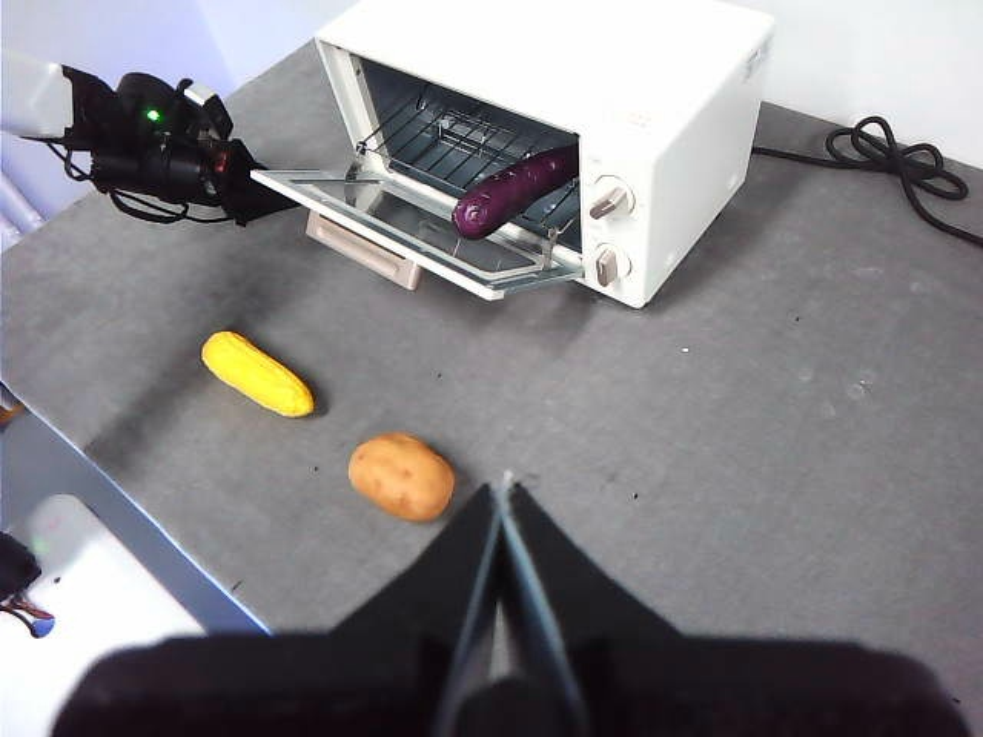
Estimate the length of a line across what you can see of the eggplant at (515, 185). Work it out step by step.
Actual span ≈ 3.7 cm
Edges: (504, 169), (529, 207)
Span in pixels = √((529 − 504)² + (207 − 169)²) = 45 px
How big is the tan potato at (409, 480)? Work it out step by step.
Actual span ≈ 8.8 cm
Edges: (361, 444), (444, 507)
Span in pixels = √((444 − 361)² + (507 − 444)²) = 104 px
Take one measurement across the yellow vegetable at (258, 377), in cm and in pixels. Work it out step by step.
Actual span ≈ 4.0 cm
Edges: (246, 394), (272, 358)
Span in pixels = √((272 − 246)² + (394 − 358)²) = 44 px
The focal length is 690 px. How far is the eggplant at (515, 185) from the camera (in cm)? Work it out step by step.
Depth = focal length × actual span ÷ span in pixels = 690 × 3.7 ÷ 45 = 56.7 cm
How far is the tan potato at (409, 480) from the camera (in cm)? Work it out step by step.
Depth = focal length × actual span ÷ span in pixels = 690 × 8.8 ÷ 104 = 58.4 cm
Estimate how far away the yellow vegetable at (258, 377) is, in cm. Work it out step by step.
Depth = focal length × actual span ÷ span in pixels = 690 × 4.0 ÷ 44 = 62.7 cm
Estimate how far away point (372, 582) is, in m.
0.550
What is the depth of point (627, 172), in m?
0.529
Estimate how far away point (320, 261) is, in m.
0.759
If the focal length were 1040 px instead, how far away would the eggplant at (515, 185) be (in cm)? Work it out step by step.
Depth = focal length × actual span ÷ span in pixels = 1040 × 3.7 ÷ 45 = 85.5 cm
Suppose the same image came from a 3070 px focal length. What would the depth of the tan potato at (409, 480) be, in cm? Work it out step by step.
Depth = focal length × actual span ÷ span in pixels = 3070 × 8.8 ÷ 104 = 259.8 cm
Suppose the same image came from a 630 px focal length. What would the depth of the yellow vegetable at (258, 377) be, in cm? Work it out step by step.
Depth = focal length × actual span ÷ span in pixels = 630 × 4.0 ÷ 44 = 57.3 cm
